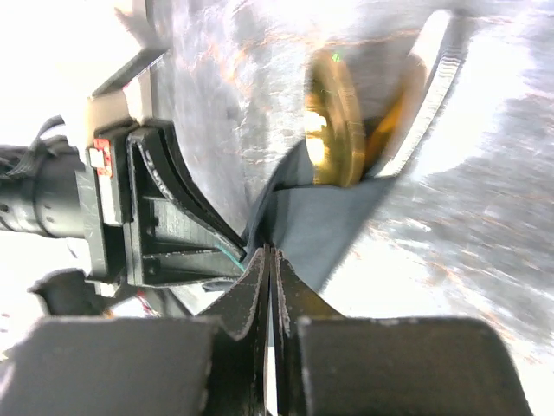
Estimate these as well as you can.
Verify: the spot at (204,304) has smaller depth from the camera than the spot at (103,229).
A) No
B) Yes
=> A)
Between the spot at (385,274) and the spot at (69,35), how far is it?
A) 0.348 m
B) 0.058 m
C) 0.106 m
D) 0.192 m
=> D)
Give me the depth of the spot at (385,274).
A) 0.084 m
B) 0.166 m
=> B)
